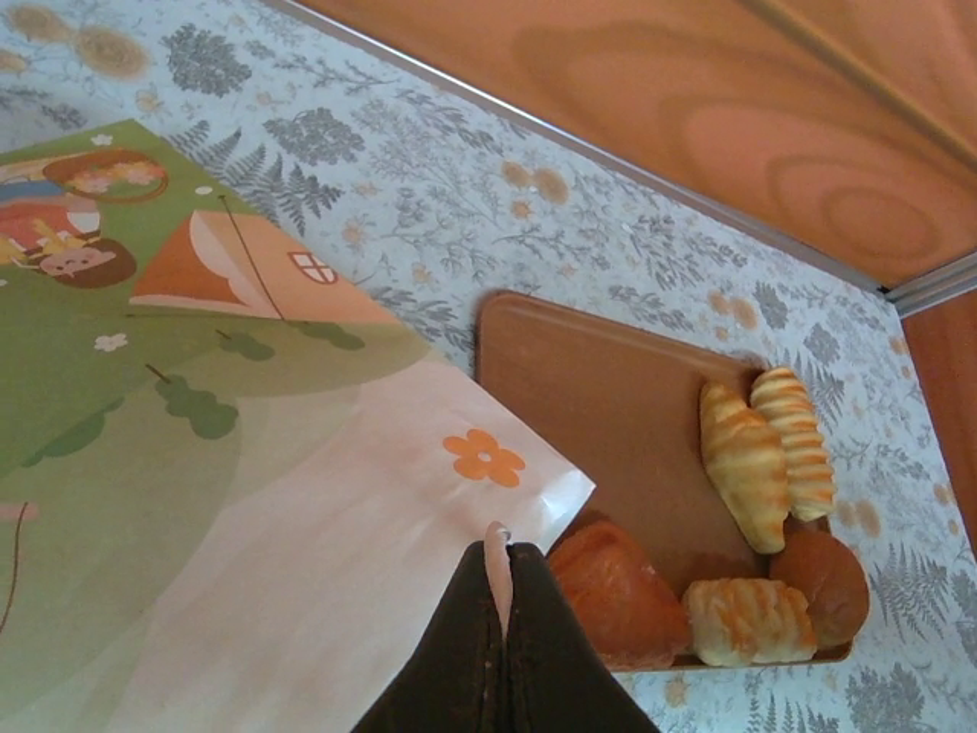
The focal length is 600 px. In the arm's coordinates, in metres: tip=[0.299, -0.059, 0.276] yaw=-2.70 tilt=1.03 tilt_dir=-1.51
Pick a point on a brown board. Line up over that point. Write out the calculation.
Brown board: at (611, 397)
Spot straight below the gripper: (230, 632)
Error right in the image ≈ 0.266 m
Error up in the image ≈ 0.183 m
Image right, in the arm's axes = (cos(yaw), sin(yaw)) = (cos(-2.70), sin(-2.70)) = (-0.904, -0.427)
Image up, in the arm's axes = (-sin(yaw), cos(yaw)) = (0.427, -0.904)
Move = error right × image right + error up × image up = 0.266 × (-0.904, -0.427) + 0.183 × (0.427, -0.904) = (-0.162, -0.279) m
Target = tip + move = (0.299, -0.059) + (-0.162, -0.279) = (0.137, -0.338) m
Length of the move = √((-0.162)² + (-0.279)²) = 0.323 m
Already lined up (within 0.02 m)? 0.323 ≥ 0.02, so no
